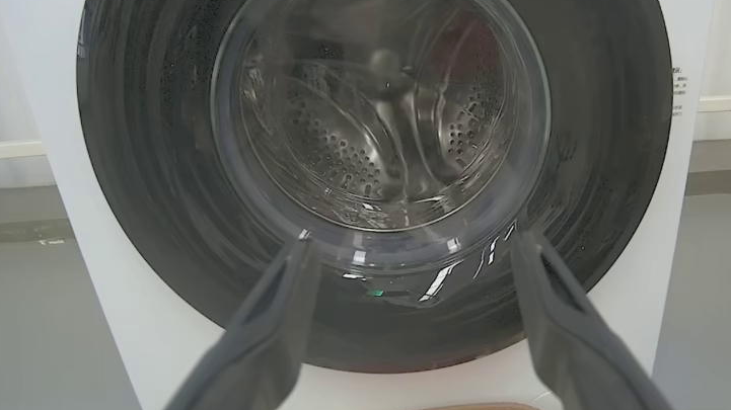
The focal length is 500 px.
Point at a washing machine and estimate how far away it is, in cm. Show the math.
Location: (352, 7)
Edges: (45, 143), (690, 143)
Span in the image = 690 - 45 = 645 px
Actual span ~ 56.7 cm
Depth = focal length * actual span / span in the image = 500 * 56.7 / 645 = 44.0 cm
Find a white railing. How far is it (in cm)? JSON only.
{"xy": [13, 149], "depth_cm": 122.1}
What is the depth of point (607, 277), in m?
0.505
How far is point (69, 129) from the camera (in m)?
0.401
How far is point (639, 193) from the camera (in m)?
0.419
